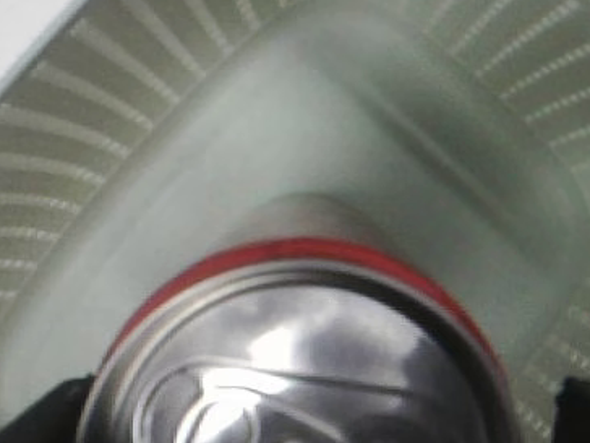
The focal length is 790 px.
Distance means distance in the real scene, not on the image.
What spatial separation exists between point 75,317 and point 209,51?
0.086 metres

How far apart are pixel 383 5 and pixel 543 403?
111mm

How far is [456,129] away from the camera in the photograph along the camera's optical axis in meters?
0.221

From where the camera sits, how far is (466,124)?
220 mm

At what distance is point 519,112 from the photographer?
0.212 m

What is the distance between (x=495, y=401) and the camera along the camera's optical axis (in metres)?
0.094

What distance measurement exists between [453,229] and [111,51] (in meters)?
0.106

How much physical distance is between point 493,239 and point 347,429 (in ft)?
0.471

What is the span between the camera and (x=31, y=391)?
0.761 ft

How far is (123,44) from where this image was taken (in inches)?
7.15

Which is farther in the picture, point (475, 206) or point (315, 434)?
point (475, 206)

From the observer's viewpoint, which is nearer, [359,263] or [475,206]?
[359,263]

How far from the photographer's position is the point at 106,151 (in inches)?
8.31

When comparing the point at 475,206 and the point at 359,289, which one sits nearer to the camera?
the point at 359,289

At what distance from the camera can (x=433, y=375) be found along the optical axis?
0.093m

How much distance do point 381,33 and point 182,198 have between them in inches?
2.86

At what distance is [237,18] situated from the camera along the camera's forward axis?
0.669 ft

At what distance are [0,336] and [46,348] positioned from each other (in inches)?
0.50

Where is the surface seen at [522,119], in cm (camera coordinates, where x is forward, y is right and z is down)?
(21.3, 6.1, -2.7)

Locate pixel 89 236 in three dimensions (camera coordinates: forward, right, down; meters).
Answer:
(0.228, -0.058, 0.004)

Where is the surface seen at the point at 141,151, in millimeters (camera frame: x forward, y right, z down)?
(221, -42, -19)
